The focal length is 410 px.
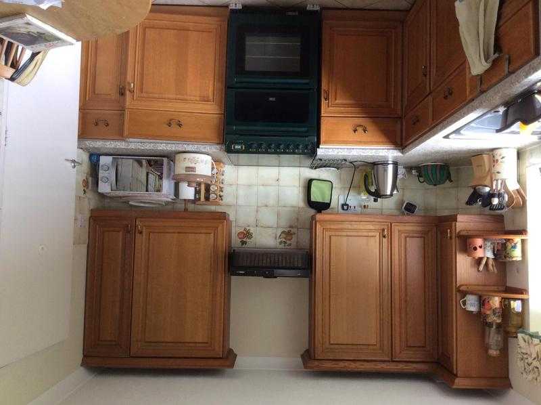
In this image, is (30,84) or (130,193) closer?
(30,84)

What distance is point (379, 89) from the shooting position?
2.27 m

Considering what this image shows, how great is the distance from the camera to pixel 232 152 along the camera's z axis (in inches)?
88.4

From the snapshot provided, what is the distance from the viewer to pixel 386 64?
228 centimetres

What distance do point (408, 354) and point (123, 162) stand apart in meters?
2.03

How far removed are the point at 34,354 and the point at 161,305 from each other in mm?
655

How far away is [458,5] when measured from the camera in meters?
1.41

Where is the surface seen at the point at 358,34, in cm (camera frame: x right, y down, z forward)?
(49, -94, 228)

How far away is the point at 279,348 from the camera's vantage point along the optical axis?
264 centimetres

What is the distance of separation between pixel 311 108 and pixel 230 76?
0.48 m

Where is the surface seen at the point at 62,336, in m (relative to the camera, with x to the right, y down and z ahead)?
(-0.94, 0.61, 1.85)

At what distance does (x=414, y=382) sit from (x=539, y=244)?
40.5 inches

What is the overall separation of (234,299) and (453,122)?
169 centimetres

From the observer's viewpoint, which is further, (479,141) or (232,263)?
(232,263)

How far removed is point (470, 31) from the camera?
1.38 meters

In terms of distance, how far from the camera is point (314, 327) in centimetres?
232

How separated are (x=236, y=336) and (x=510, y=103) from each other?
202 cm

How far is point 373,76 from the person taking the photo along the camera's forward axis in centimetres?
227

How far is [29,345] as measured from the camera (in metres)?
1.60

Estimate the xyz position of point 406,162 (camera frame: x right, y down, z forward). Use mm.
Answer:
(857, -250, 2578)

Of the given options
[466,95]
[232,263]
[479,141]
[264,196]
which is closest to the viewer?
[466,95]

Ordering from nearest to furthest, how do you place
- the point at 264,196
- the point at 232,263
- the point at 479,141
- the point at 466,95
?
the point at 466,95, the point at 479,141, the point at 232,263, the point at 264,196

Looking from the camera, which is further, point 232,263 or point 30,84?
point 232,263
